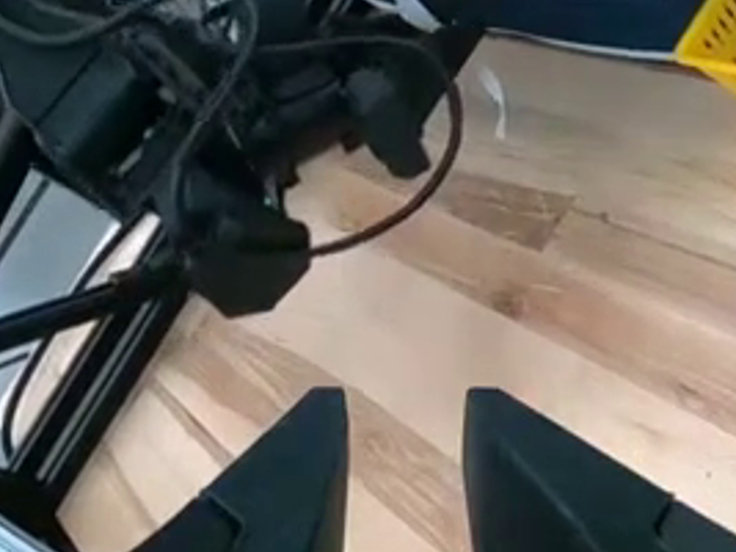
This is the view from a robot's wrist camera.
**Tell me which of pixel [119, 354] and pixel [679, 484] is more distant from the lens.
1: pixel [679, 484] 2: pixel [119, 354]**
2

**Taking 140 cm as the threshold, is pixel [456, 340] beyond it from the camera?
1: Yes 2: No**
2

**Depth difference? pixel [574, 9] vs. pixel [390, 103].
1: 7.4 cm 2: 14.3 cm**
1

**Camera distance of pixel [249, 409]?
1: 64.6 cm 2: 31.6 cm**
1

**distance from camera to pixel [243, 349]?
1: 141.0 cm 2: 67.9 cm**
2

